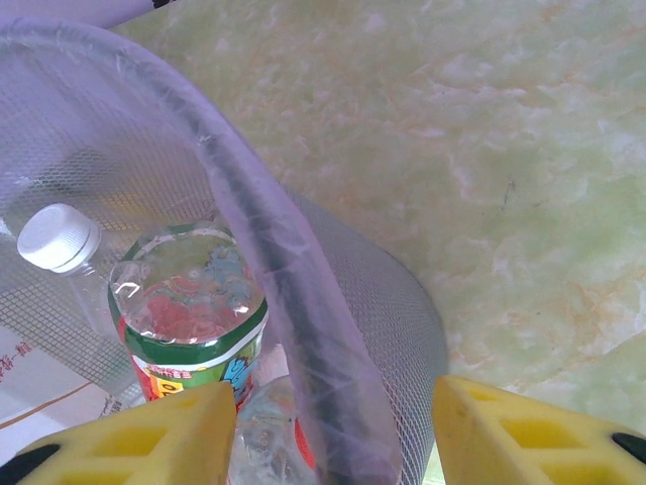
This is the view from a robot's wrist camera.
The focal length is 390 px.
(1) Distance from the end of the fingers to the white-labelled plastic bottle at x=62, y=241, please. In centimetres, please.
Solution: roughly 16.6 cm
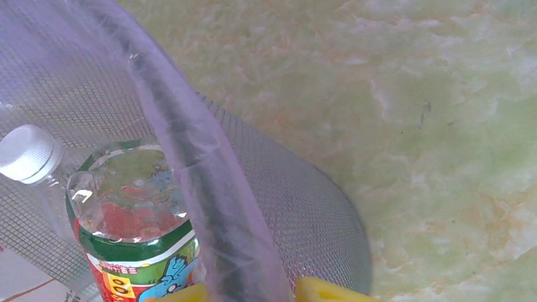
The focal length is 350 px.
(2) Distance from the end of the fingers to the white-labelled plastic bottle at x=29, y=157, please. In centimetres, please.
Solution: roughly 16.4 cm
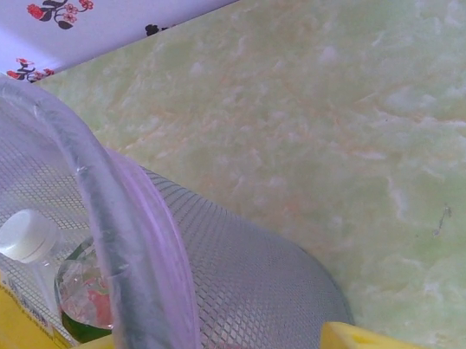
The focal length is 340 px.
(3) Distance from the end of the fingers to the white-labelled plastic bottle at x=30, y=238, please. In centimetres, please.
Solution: roughly 16.9 cm
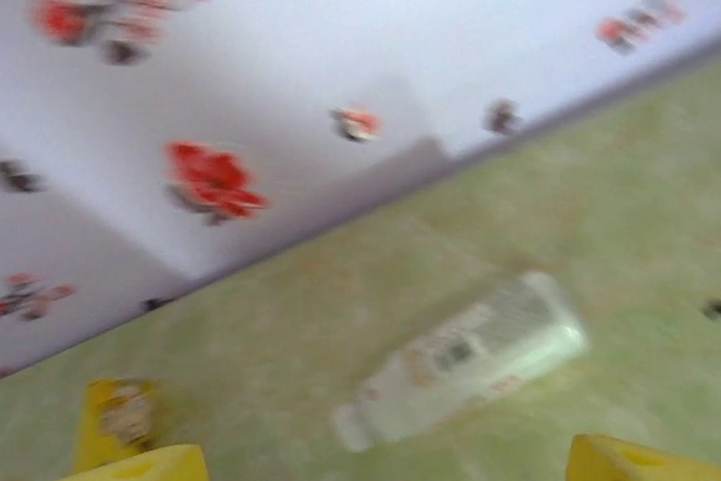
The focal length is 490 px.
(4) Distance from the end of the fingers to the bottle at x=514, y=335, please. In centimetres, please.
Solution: roughly 26.5 cm
